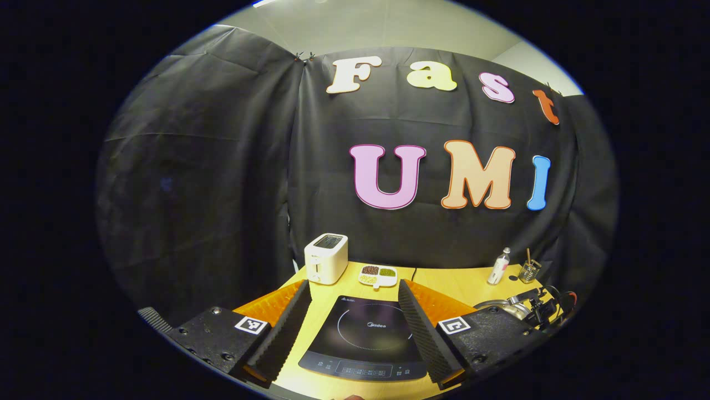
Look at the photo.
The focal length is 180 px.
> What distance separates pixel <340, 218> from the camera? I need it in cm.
About 80.7 centimeters from the camera.
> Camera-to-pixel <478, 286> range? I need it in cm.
Looks like 53.7 centimeters.
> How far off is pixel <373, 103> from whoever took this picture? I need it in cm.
Depth: 68.7 centimeters.
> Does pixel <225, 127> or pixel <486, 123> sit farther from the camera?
Probably pixel <486, 123>.
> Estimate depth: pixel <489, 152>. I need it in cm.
I'd say 56.7 centimeters.
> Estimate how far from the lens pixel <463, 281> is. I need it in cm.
Depth: 59.7 centimeters.
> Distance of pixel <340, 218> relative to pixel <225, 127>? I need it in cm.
The distance is about 65.7 centimeters.
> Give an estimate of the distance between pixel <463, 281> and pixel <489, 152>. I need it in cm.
63.8 centimeters or so.
